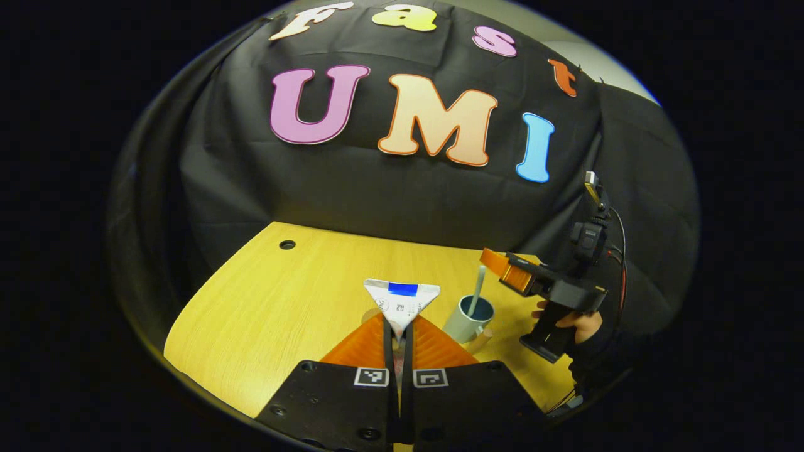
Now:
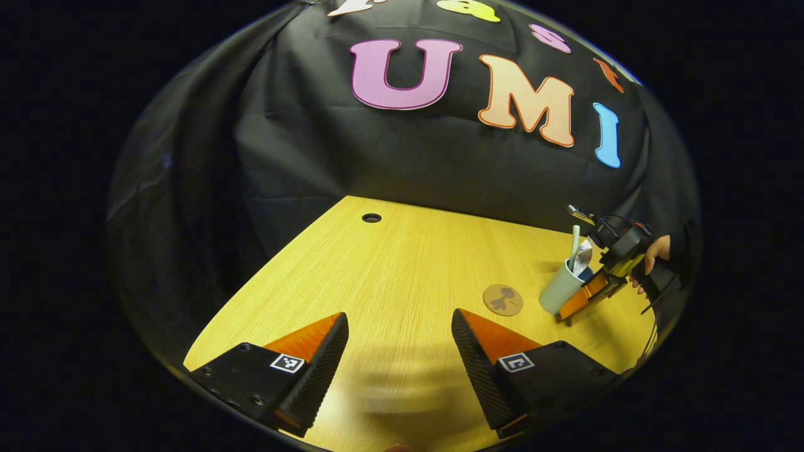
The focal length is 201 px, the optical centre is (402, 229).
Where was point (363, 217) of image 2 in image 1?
[280, 244]
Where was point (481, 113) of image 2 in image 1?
[381, 141]
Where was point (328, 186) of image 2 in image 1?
[256, 213]
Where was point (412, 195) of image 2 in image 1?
[325, 221]
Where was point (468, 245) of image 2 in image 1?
[365, 269]
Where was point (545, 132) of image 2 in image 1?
[452, 154]
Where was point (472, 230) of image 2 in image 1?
[375, 254]
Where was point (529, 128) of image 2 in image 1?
[433, 151]
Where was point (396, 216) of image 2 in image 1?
[308, 243]
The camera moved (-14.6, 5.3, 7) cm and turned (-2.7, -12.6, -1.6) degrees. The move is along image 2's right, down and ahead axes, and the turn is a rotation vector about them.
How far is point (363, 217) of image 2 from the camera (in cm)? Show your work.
In image 1: (280, 244)
Lens distortion: too large to triangulate
Estimated depth ≈ 53.7 cm
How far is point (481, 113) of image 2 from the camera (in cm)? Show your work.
In image 1: (381, 141)
Lens distortion: too large to triangulate
Estimated depth ≈ 42.9 cm
